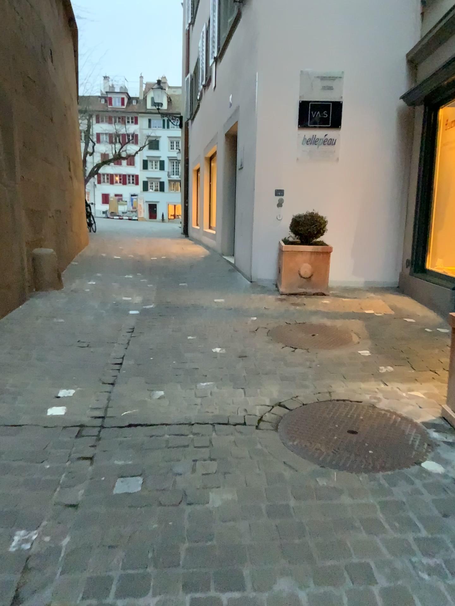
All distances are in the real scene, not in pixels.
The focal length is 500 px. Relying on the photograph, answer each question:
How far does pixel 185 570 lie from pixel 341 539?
55cm

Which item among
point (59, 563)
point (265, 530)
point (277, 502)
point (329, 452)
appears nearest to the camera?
point (59, 563)

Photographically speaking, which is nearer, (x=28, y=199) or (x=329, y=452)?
(x=329, y=452)

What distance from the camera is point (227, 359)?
3.51m

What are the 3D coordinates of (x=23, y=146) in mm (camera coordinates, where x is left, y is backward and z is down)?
(1923, -4758, -1419)

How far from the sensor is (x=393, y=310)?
4.78 metres

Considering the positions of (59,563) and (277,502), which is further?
(277,502)

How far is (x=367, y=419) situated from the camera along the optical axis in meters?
2.64

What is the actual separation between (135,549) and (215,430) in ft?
2.89

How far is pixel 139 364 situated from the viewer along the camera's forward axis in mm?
3393

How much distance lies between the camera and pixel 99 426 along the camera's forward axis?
2.56 metres

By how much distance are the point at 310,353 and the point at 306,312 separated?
111 cm

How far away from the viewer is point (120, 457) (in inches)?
89.9

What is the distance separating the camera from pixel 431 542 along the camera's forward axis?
1721mm

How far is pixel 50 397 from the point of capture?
2863mm

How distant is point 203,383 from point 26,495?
1.31m

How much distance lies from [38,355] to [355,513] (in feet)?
8.15

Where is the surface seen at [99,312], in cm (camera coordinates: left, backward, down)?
(118, -468, 15)

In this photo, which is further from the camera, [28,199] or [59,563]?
[28,199]

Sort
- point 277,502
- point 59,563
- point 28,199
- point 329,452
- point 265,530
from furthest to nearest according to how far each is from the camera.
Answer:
point 28,199 > point 329,452 > point 277,502 > point 265,530 > point 59,563

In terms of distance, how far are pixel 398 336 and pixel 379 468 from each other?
2.02 metres

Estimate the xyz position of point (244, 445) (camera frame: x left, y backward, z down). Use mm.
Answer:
(-83, -2385, 707)

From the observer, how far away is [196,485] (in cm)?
206
